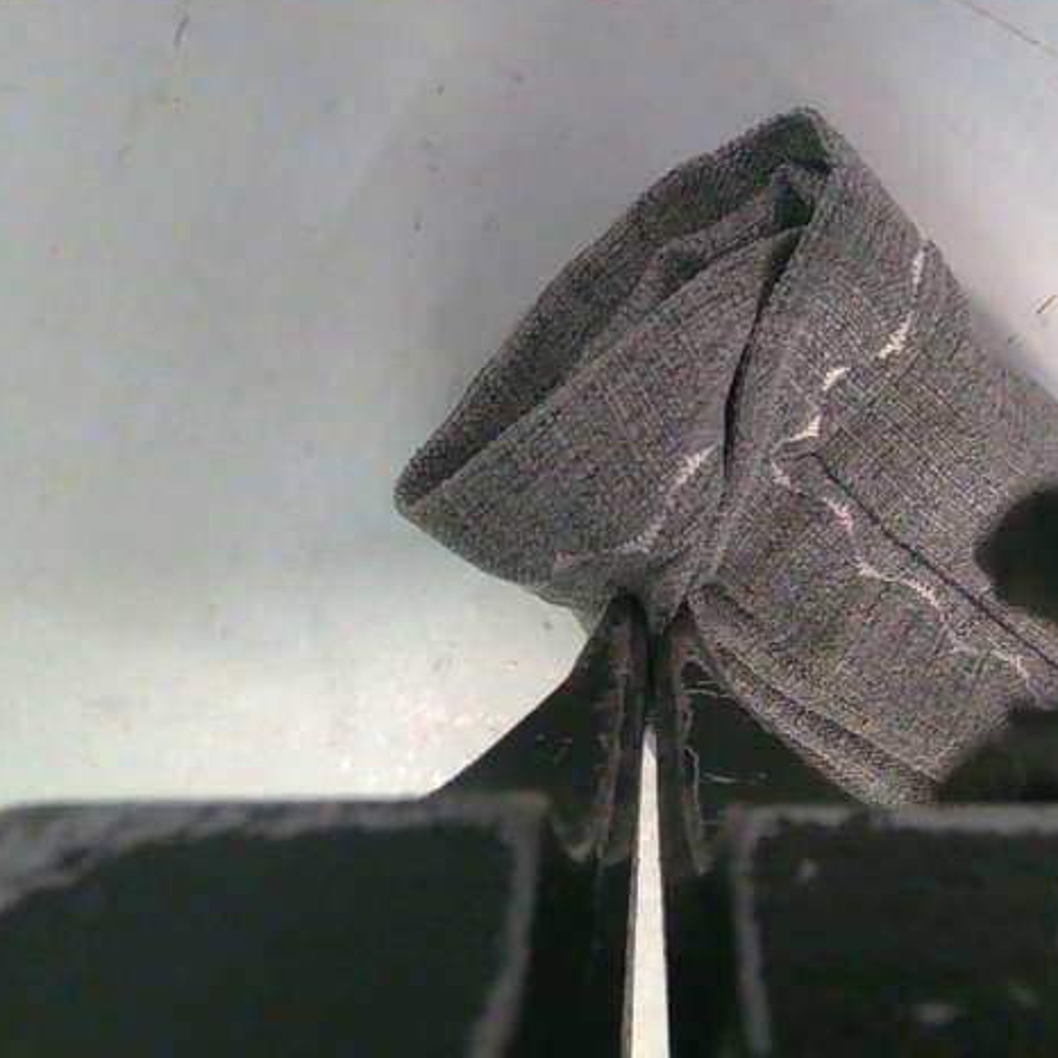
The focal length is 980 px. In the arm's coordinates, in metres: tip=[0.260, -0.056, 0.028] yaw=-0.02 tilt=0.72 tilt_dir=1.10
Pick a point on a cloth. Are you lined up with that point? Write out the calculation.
Cloth: pixel (739, 443)
Spot straight below the gripper: (614, 592)
Gap right in the picture ≈ 0.008 m
Gap up in the picture ≈ 0.031 m
Picture right, in the arm's axes = (cos(yaw), sin(yaw)) = (cos(-0.02), sin(-0.02)) = (1.000, -0.020)
Picture up, in the arm's axes = (-sin(yaw), cos(yaw)) = (0.020, 1.000)
Move = gap right × picture right + gap up × picture up = 0.008 × (1.000, -0.020) + 0.031 × (0.020, 1.000) = (0.009, 0.031) m
Target = tip + move = (0.260, -0.056) + (0.009, 0.031) = (0.269, -0.025) m
Distance to move = √(0.009² + 0.031²) = 0.032 m
Lined up (within 0.02 m)? 0.032 ≥ 0.02, so no
